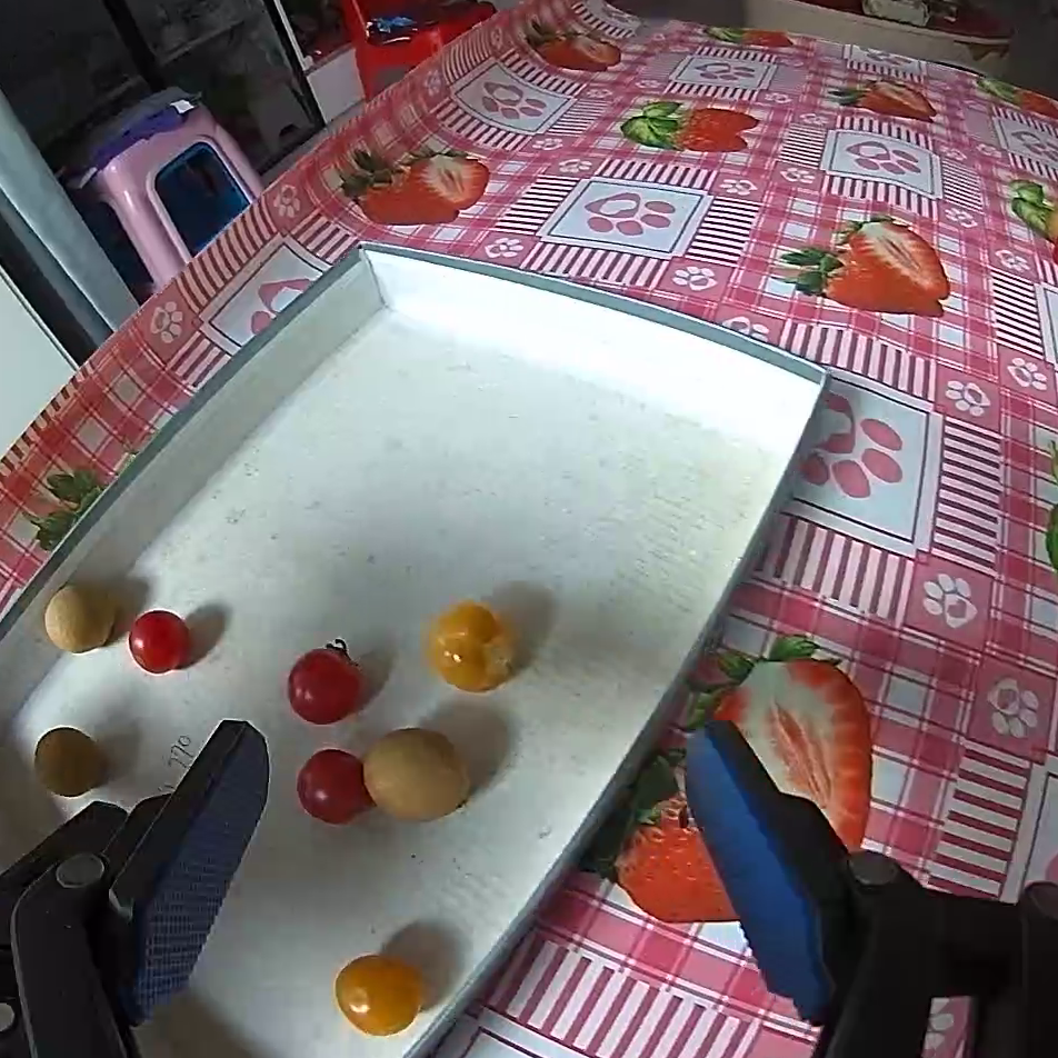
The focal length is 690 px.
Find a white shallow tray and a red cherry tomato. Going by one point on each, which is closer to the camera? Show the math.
White shallow tray: pixel (580, 460), depth ≈ 22.8 cm
Red cherry tomato: pixel (321, 680), depth ≈ 18.5 cm
Compare the depths: 18.5 < 22.8
Closer to the camera: red cherry tomato
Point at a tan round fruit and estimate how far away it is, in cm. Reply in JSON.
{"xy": [413, 770], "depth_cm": 16.3}
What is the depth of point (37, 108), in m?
1.064
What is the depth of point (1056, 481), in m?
0.181
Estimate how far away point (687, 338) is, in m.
0.215
